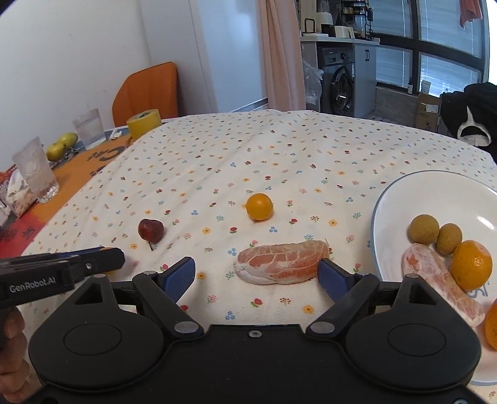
### With only leftward moves allowed in the camera's view, which of the red fruit at (151, 230) or the peeled pomelo segment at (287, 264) should be moved to close the gap between them?
the peeled pomelo segment

### Rotating the image by a half turn, which half holds the yellow tape roll, right or left?
right

### If I tell a helper to swap the yellow tape roll with the small orange at (259, 205), in which direction would they carry the yellow tape roll across the image, left or right?
right

### Because of the white plate at (451, 197), which side of the frame is the safe lane, right or left?
left

### A curtain is lowered over the photo from its top edge. Which of the peeled pomelo segment or the yellow tape roll gets covered first?
the yellow tape roll

### Name the side of the red fruit at (151, 230) where the peeled pomelo segment isn't, right or left.
left

